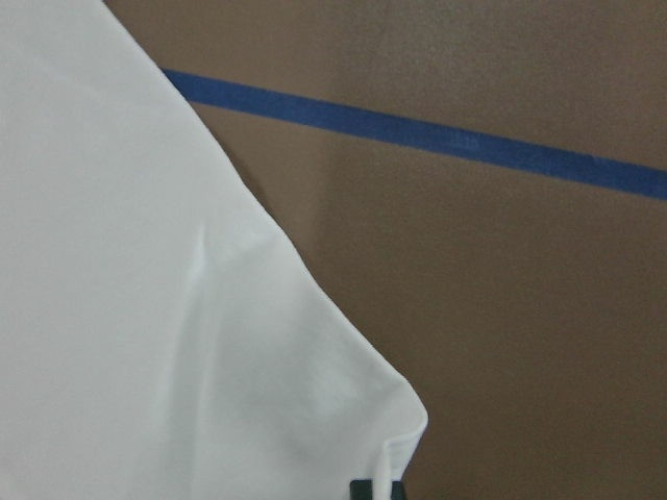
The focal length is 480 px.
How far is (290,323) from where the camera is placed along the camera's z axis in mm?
171

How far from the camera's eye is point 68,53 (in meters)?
0.18

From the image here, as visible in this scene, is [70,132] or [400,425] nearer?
[400,425]

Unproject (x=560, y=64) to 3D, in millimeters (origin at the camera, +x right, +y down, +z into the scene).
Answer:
(80, -65, 171)

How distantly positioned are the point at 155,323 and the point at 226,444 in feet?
0.16

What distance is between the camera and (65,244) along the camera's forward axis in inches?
7.01

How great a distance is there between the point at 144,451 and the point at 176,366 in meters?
0.03

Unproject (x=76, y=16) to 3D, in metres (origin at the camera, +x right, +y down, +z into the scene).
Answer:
(-0.098, -0.089, 0.183)

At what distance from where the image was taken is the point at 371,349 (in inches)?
6.62

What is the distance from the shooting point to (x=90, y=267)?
17.7 cm

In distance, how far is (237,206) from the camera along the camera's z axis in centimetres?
17.5

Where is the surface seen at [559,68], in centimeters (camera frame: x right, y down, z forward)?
(7.9, -6.4, 17.1)

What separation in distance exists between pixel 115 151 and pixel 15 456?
0.386 feet

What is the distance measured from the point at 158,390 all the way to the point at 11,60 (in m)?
0.14

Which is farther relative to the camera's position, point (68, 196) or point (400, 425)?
point (68, 196)

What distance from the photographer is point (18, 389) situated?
0.579 feet

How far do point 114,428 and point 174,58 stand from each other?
0.14 meters

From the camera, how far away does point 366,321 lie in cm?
17.0

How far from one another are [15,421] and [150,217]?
0.295ft

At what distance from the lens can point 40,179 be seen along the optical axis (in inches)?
7.09
